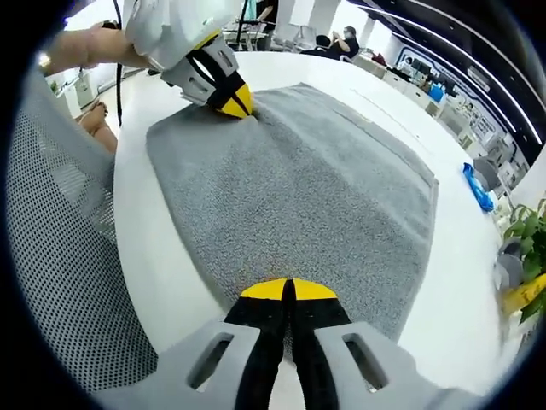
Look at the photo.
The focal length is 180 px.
Point (425,181) is at a depth of 22.7 centimetres.
As the crow flies, point (318,110) to point (166,221) is 26.9 centimetres.
From the lens, point (172,106) is about 22.7 centimetres away.
From the camera's viewpoint, the farther of point (318,110) and point (244,143) is point (318,110).
The camera's distance to point (402,99) is greater than its distance to point (166,221) by 47.2 centimetres.
